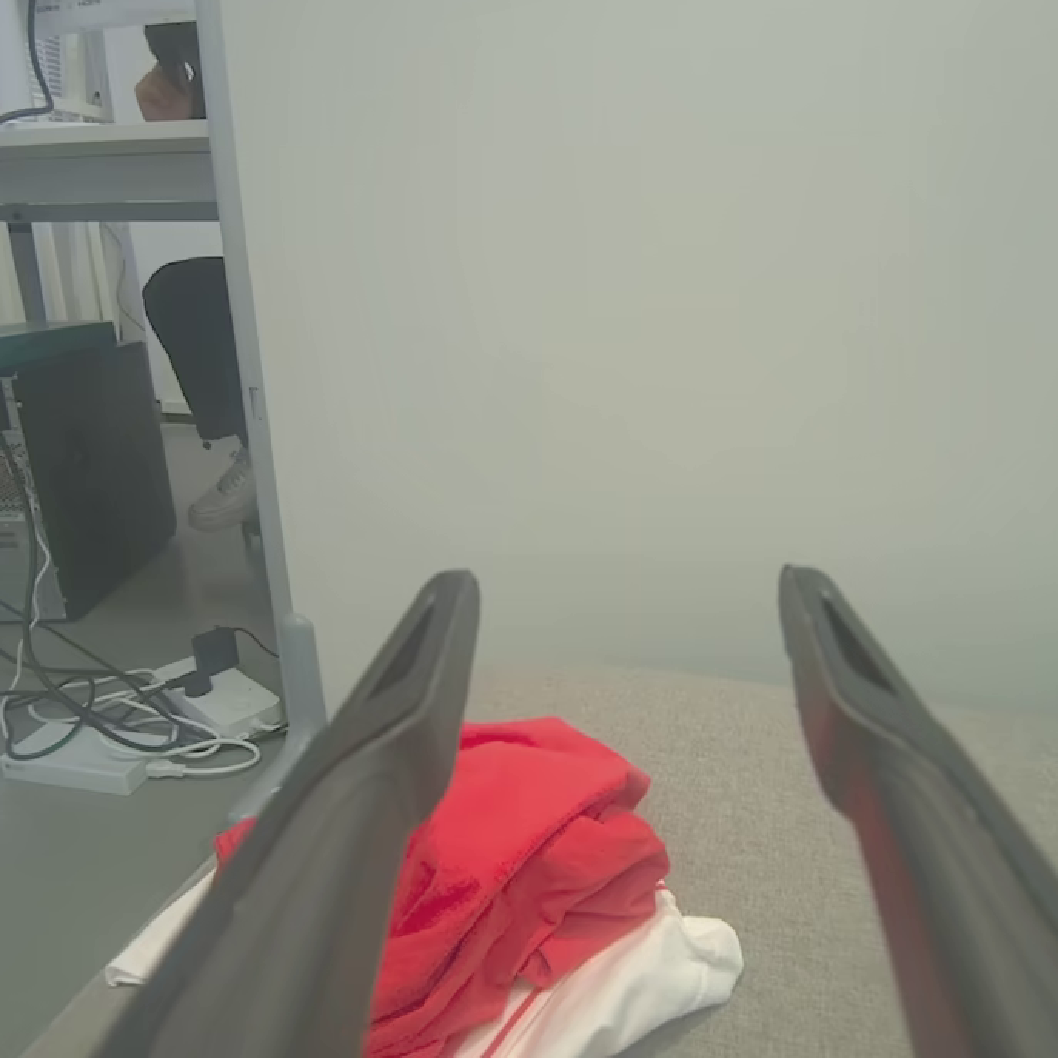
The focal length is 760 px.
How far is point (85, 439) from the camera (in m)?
1.447
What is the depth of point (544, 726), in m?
0.368
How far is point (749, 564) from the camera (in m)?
0.764
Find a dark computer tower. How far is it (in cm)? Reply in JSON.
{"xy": [68, 405], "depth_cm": 138.3}
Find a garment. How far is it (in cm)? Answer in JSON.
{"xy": [185, 297], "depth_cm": 142.4}
